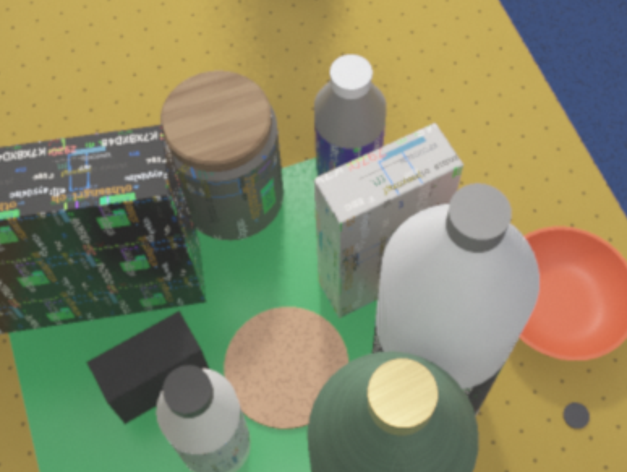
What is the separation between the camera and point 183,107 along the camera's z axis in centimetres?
68.1

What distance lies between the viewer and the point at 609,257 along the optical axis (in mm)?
739

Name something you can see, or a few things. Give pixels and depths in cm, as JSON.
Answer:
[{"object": "bowl", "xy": [580, 296], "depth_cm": 74.6}, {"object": "bottle", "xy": [388, 456], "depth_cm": 42.5}, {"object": "coaster", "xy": [282, 365], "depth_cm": 72.6}]

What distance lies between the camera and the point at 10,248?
2.019 feet

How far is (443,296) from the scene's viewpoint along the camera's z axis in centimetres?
47.2

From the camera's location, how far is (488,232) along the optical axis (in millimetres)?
433

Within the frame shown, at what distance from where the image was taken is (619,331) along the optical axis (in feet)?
2.342
